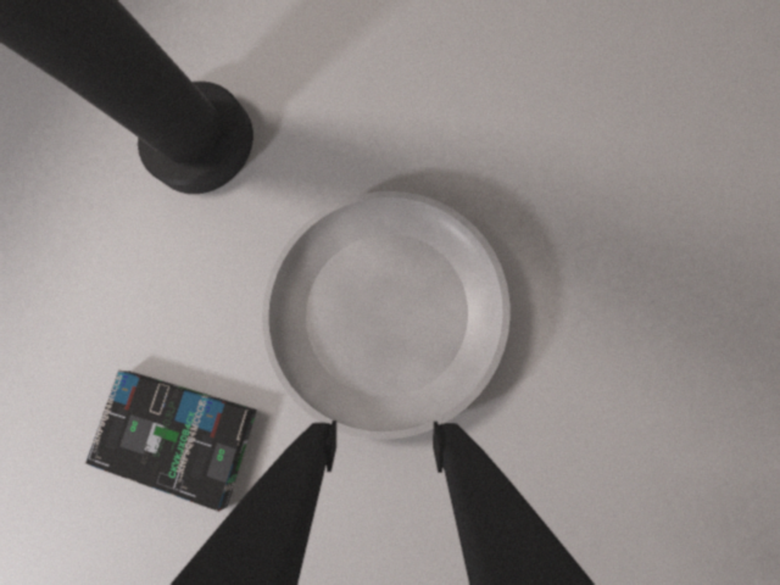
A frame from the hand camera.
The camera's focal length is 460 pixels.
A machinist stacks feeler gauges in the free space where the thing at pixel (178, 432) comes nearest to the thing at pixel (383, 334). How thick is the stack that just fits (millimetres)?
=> 30mm
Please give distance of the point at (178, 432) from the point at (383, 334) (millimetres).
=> 156mm
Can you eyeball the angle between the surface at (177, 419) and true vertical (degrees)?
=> 90°
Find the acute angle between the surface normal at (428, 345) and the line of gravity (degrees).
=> 0°
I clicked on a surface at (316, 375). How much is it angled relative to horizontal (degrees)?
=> 26°
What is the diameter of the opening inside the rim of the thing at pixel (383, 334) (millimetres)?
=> 159mm
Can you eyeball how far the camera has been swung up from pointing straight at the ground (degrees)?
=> 14°
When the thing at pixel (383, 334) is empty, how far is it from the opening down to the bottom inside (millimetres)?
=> 16mm
